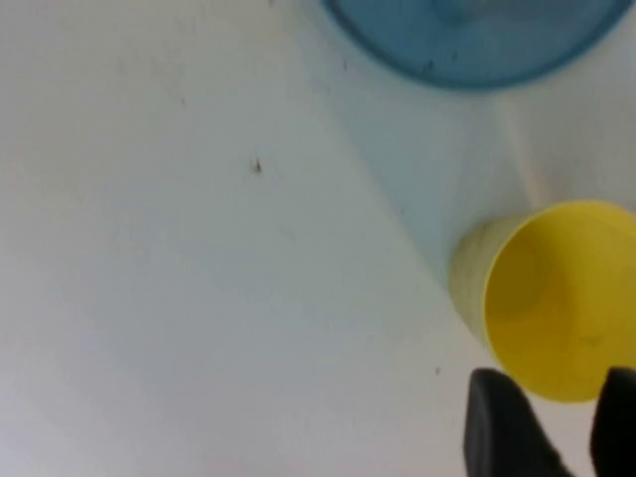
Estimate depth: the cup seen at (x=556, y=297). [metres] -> About 0.316 metres
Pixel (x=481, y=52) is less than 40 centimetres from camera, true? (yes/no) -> Yes
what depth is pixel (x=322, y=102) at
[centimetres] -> About 30.8 centimetres
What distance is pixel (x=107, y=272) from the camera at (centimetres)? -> About 30.9 centimetres
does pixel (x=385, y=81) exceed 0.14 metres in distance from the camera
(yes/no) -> Yes
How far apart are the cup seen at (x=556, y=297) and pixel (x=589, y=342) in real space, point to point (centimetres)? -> About 4.0 centimetres
